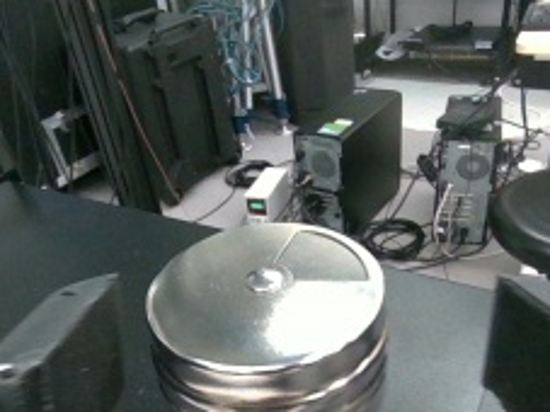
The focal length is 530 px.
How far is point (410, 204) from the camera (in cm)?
180.3
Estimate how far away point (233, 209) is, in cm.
189.3
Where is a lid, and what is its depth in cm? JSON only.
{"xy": [265, 316], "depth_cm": 8.4}
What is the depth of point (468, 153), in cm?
139.5
